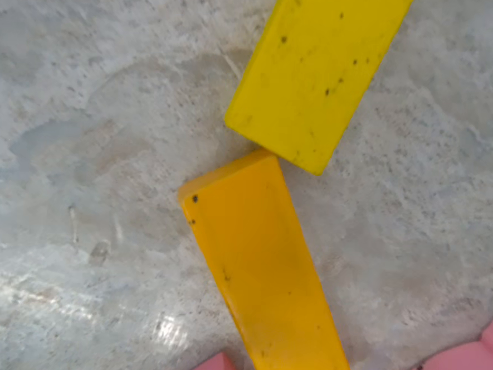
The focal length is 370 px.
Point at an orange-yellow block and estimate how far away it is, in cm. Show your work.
Position in the image: (264, 282)
Endpoints: (230, 313), (317, 273)
Apparent size = √((317 - 230)² + (313 - 273)²) = 96 px
Physical size ≈ 2.9 cm
Distance from the camera = focal length · physical size / apparent size = 370 · 2.9 / 96 = 11.2 cm
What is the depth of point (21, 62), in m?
0.098
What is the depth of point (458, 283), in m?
0.148
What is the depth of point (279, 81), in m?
0.098
